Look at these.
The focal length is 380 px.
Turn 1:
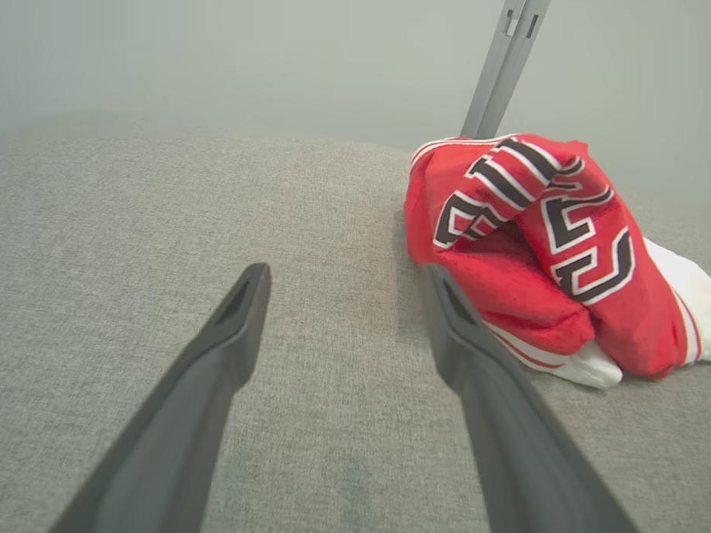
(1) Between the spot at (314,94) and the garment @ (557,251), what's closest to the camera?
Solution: The garment @ (557,251)
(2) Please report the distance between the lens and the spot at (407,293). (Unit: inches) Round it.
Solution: 9 in
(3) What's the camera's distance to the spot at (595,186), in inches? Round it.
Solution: 6 in
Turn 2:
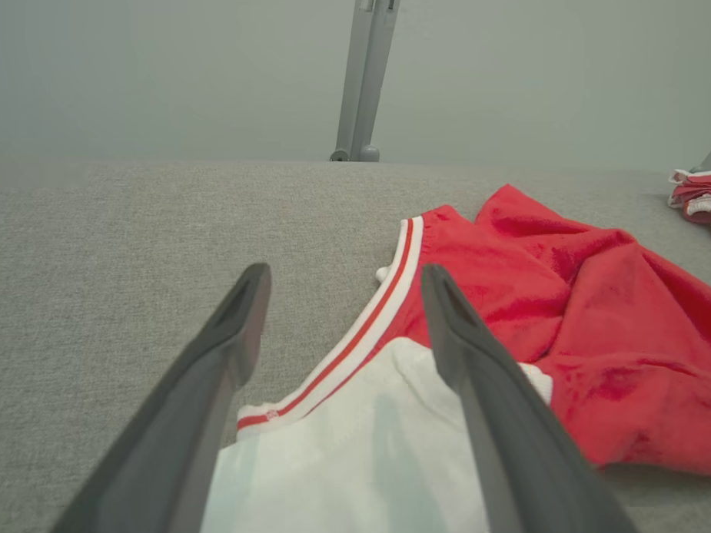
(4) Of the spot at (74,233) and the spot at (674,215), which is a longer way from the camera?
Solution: The spot at (674,215)
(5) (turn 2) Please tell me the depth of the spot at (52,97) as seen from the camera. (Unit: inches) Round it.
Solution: 20 in
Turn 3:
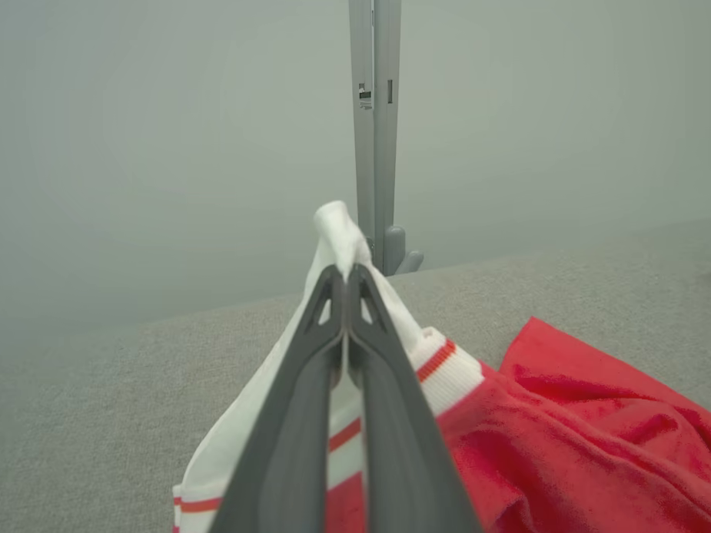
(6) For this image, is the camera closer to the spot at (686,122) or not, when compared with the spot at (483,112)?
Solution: No
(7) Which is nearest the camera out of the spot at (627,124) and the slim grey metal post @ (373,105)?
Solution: The slim grey metal post @ (373,105)
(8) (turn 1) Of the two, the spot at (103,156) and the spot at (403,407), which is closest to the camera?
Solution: The spot at (403,407)
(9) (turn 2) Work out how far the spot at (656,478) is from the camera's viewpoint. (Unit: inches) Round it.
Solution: 7 in
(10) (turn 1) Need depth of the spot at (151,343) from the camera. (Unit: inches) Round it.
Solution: 7 in
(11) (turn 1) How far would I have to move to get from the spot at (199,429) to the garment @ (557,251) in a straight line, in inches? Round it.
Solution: 7 in
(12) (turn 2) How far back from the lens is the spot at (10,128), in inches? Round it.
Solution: 20 in
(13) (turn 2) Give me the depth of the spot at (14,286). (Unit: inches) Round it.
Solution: 7 in
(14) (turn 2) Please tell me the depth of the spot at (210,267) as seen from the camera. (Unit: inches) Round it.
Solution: 8 in
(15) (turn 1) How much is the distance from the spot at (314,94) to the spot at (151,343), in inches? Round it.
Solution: 24 in
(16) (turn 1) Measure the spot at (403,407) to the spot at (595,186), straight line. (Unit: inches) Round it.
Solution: 5 in
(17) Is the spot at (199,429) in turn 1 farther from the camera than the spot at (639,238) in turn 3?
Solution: No
